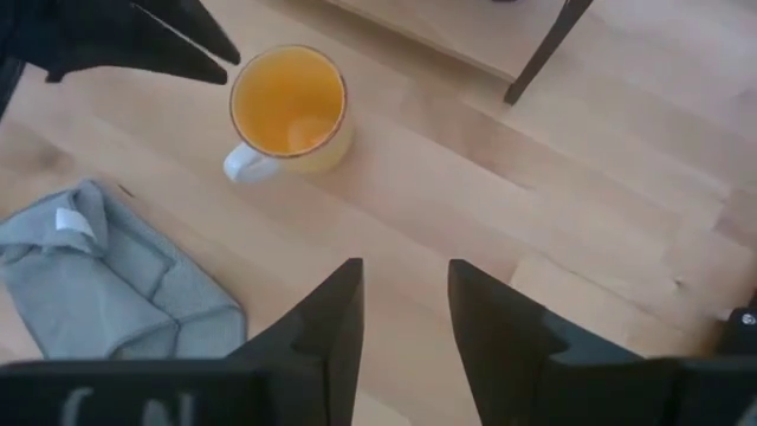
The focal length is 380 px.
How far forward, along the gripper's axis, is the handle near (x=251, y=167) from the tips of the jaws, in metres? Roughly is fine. 0.20 metres
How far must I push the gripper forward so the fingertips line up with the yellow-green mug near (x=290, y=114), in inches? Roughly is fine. 11 inches
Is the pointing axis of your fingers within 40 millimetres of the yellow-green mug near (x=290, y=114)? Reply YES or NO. NO
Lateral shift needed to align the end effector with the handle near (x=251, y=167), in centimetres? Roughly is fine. 11 centimetres to the left
